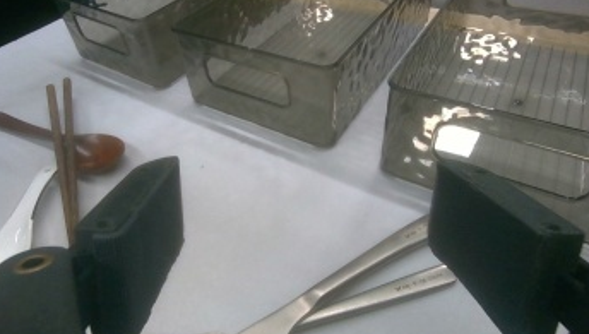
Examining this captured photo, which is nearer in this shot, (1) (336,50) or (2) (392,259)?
(2) (392,259)

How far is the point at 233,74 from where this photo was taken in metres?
0.316

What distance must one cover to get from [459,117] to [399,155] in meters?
0.052

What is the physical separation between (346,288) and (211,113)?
0.668ft

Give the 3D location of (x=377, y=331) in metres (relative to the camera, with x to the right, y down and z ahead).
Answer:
(0.044, 0.088, 0.204)

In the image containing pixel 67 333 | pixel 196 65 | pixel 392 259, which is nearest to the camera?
pixel 67 333

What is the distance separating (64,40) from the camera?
463 millimetres

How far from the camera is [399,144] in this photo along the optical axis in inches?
10.02

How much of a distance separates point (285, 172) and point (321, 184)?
0.030 metres

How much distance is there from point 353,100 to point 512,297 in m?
0.244

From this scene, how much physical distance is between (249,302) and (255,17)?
0.301 meters

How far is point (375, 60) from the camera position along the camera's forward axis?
319 mm

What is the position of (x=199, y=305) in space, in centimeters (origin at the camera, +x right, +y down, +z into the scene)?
(-5.6, 8.1, 21.8)

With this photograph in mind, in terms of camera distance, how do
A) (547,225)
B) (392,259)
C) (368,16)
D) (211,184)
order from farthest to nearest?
(368,16) → (211,184) → (392,259) → (547,225)

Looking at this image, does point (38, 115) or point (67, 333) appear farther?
point (38, 115)

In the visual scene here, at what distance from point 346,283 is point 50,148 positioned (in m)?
0.281

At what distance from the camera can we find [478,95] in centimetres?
34.1

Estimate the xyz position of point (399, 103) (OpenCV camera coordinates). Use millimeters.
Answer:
(65, -39, 233)

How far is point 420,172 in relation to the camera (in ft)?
0.853

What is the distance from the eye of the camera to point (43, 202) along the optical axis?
10.82 inches

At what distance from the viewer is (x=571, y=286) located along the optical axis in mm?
66

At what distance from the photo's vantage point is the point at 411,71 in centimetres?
26.7

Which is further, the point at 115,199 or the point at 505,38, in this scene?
the point at 505,38
